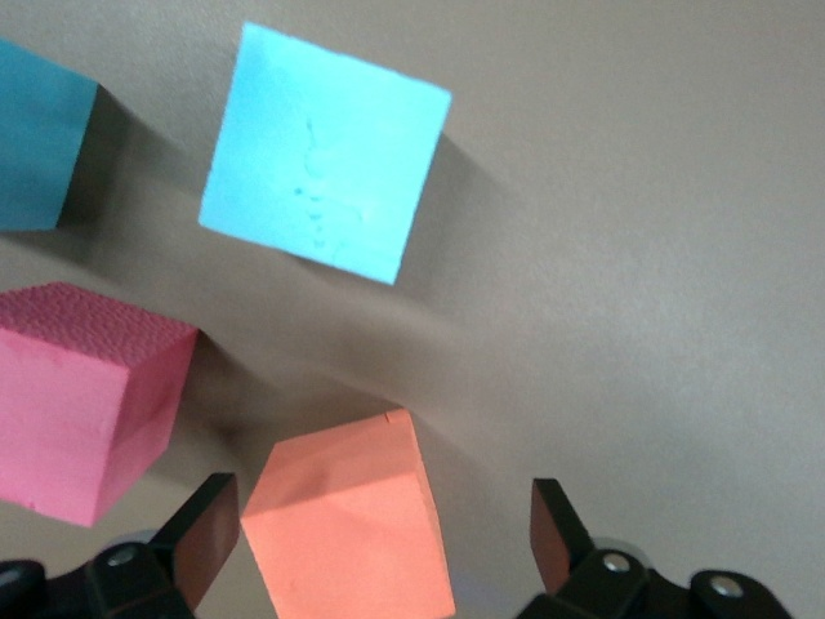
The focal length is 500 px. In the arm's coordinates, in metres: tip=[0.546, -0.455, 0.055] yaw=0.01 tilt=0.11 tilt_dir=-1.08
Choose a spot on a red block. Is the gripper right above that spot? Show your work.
Red block: at (93, 366)
Spot straight below the gripper: (385, 497)
Gap right in the picture ≈ -0.090 m
Gap up in the picture ≈ 0.048 m
Picture right, in the arm's axes = (cos(yaw), sin(yaw)) = (cos(0.01), sin(0.01)) = (1.000, 0.010)
Picture up, in the arm's axes = (-sin(yaw), cos(yaw)) = (-0.010, 1.000)
Move = gap right · picture right + gap up · picture up = -0.090 · (1.000, 0.010) + 0.048 · (-0.010, 1.000) = (-0.090, 0.047) m
Target = tip + move = (0.546, -0.455) + (-0.090, 0.047) = (0.456, -0.408) m
Length of the move = √((-0.090)² + 0.047²) = 0.102 m
Lined up (within 0.02 m)? 0.102 ≥ 0.02, so no
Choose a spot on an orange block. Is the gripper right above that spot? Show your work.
Orange block: at (339, 521)
Spot straight below the gripper: (385, 497)
Gap right in the picture ≈ -0.015 m
Gap up in the picture ≈ -0.009 m
Picture right, in the arm's axes = (cos(yaw), sin(yaw)) = (cos(0.01), sin(0.01)) = (1.000, 0.010)
Picture up, in the arm's axes = (-sin(yaw), cos(yaw)) = (-0.010, 1.000)
Move = gap right · picture right + gap up · picture up = -0.015 · (1.000, 0.010) + (-0.009) · (-0.010, 1.000) = (-0.015, -0.009) m
Target = tip + move = (0.546, -0.455) + (-0.015, -0.009) = (0.531, -0.464) m
Length of the move = √((-0.015)² + (-0.009)²) = 0.017 m
Lined up (within 0.02 m)? 0.017 < 0.02, so yes
